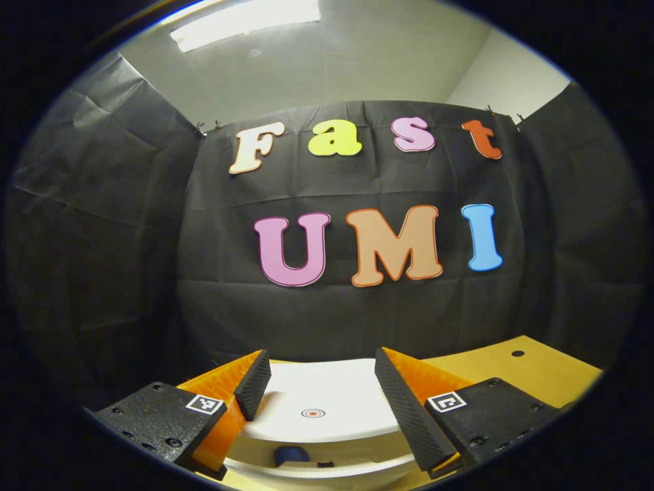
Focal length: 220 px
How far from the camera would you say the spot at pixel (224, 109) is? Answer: 169 centimeters
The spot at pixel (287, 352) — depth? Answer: 77 centimeters
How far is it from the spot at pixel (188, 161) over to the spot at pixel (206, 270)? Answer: 64 centimeters
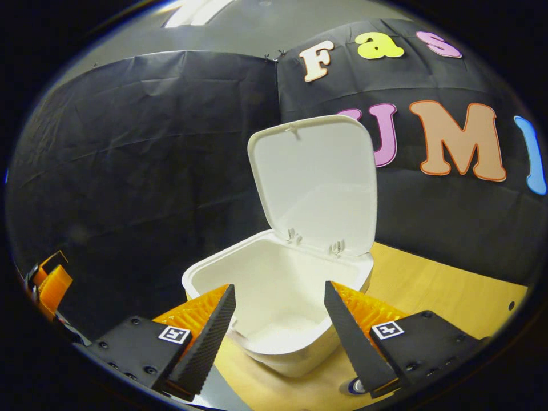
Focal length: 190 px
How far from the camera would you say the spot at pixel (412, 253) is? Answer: 58 centimeters
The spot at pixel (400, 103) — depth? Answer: 49 centimeters
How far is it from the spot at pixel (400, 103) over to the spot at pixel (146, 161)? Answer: 115 centimeters
